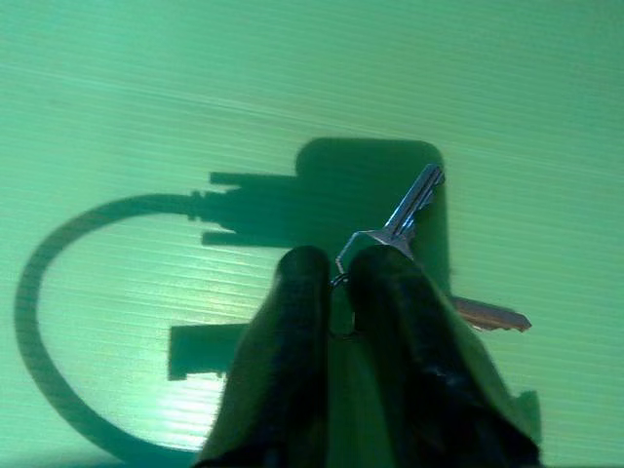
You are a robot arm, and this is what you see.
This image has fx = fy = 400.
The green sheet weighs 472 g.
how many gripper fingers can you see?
Two

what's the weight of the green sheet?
The green sheet weighs 472 g.

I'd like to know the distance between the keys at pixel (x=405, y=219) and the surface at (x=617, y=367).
7.9 centimetres

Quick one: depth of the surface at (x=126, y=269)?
11.2 centimetres

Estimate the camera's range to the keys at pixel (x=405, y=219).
11.9 centimetres

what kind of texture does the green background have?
It has fine, roughly parallel lines running across it.

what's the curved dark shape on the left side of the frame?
Looks like a cable's silhouette

